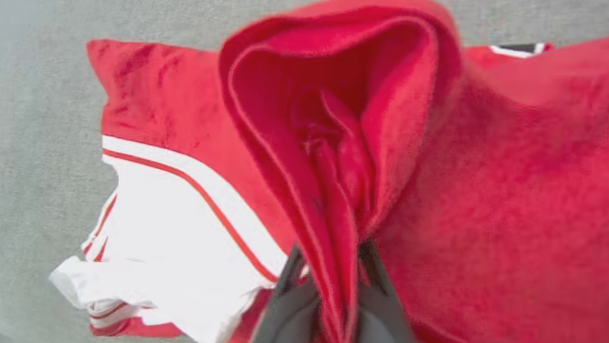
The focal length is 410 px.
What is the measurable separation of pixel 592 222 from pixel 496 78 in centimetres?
6.2

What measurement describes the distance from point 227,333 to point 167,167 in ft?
0.334

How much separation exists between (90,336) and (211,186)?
0.144 metres

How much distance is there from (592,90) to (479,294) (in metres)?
0.080

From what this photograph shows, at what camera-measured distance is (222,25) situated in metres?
0.271

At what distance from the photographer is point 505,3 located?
0.179 meters

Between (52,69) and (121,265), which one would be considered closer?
(121,265)

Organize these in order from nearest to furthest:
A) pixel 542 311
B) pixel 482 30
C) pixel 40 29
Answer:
pixel 542 311 < pixel 482 30 < pixel 40 29

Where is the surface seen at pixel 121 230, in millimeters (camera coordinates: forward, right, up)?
(243, -109, -35)

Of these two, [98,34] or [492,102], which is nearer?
[492,102]

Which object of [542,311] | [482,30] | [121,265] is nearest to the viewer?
[542,311]

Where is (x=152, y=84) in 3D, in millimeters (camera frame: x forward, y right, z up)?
(239, -87, 50)

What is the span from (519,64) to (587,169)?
47mm

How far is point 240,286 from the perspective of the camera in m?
0.179

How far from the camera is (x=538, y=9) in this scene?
17.0 centimetres

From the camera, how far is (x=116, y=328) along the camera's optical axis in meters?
0.225

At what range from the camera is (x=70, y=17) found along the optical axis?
1.288 feet

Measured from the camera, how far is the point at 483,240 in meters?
0.137

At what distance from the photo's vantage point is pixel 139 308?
218 millimetres

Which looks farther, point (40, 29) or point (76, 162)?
point (40, 29)

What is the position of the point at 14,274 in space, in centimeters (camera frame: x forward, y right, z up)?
(31.8, -23.1, -8.2)

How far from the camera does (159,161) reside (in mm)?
235

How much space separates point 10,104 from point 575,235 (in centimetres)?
46.3
